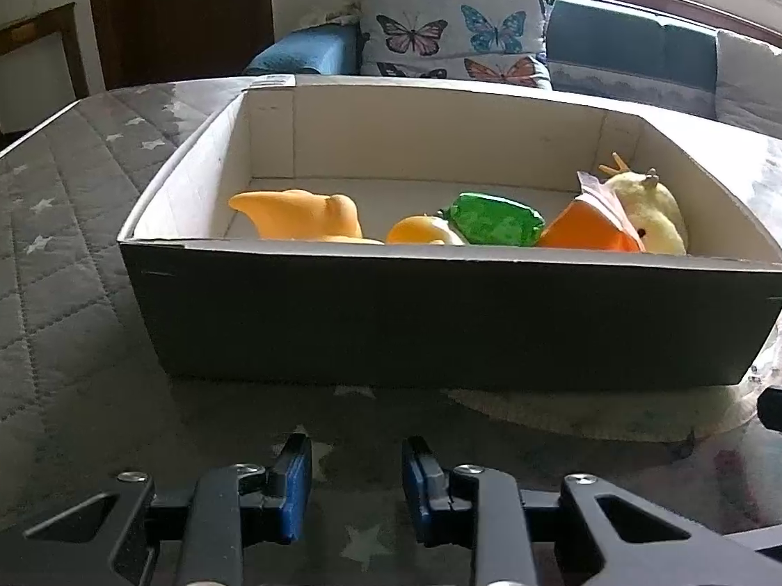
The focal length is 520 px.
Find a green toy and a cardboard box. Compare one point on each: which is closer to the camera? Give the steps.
Green toy: at (495, 220), depth ≈ 23.7 cm
Cardboard box: at (232, 305), depth ≈ 18.6 cm
Comparison: 18.6 < 23.7
Closer to the camera: cardboard box
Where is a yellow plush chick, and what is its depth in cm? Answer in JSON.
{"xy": [293, 214], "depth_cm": 23.3}
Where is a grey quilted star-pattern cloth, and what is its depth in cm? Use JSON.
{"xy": [0, 377], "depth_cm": 22.2}
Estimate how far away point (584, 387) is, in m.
0.208
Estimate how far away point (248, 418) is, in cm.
20.7
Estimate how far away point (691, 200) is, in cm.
25.1
